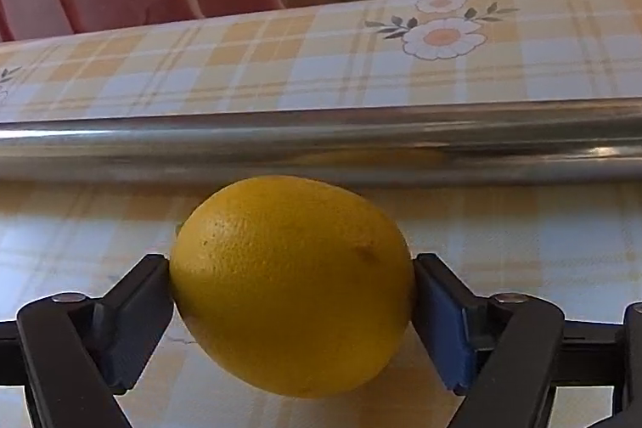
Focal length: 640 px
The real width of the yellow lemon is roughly 5.1 centimetres.
